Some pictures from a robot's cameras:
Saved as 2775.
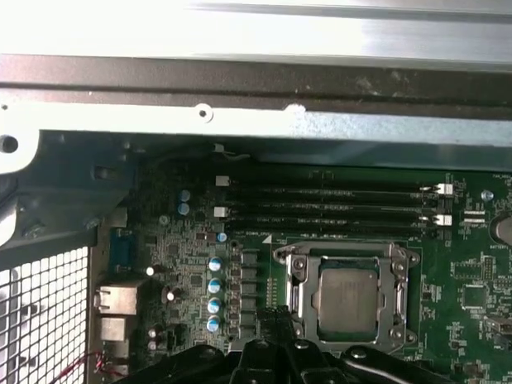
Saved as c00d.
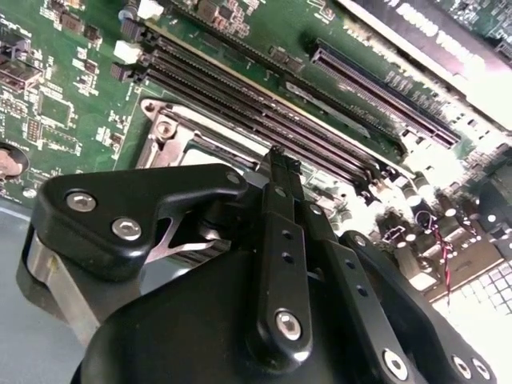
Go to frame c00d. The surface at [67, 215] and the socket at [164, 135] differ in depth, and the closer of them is the surface at [67, 215].
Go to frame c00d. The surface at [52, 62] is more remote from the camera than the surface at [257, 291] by 9 cm.
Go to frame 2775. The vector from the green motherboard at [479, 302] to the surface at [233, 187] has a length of 19 cm.
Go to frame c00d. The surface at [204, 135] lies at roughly 17 cm from the camera.
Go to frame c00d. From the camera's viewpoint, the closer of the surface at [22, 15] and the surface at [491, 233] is the surface at [22, 15].
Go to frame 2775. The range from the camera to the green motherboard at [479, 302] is 23 cm.
